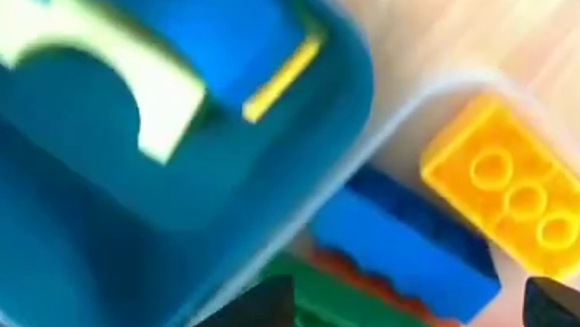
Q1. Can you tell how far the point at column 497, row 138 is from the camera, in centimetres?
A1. About 14.8 centimetres.

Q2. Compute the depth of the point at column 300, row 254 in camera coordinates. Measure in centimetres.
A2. The depth is 17.9 centimetres.

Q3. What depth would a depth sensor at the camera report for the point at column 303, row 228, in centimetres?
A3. Its depth is about 17.5 centimetres.

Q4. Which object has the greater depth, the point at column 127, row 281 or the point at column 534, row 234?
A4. The point at column 127, row 281 is deeper.

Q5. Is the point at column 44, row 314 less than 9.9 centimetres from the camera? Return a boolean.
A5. False

